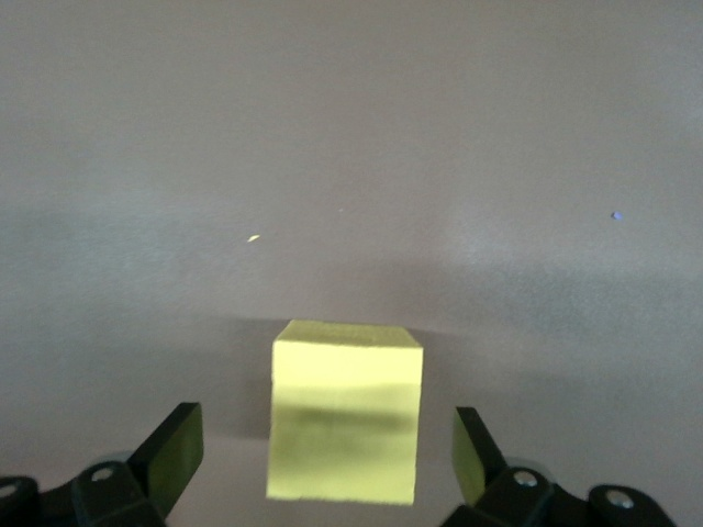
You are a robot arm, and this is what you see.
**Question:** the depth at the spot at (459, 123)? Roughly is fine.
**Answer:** 230mm

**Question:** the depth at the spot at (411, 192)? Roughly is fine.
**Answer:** 229mm

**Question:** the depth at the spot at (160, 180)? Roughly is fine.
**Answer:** 226mm

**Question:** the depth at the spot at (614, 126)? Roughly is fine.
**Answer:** 232mm

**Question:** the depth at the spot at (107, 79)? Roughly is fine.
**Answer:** 226mm

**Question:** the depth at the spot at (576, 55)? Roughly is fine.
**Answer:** 231mm

